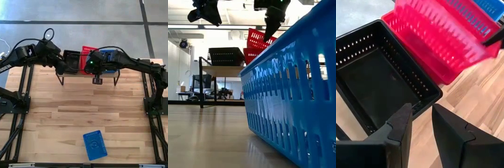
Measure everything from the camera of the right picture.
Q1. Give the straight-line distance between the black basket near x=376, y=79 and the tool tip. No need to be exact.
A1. ~168 mm

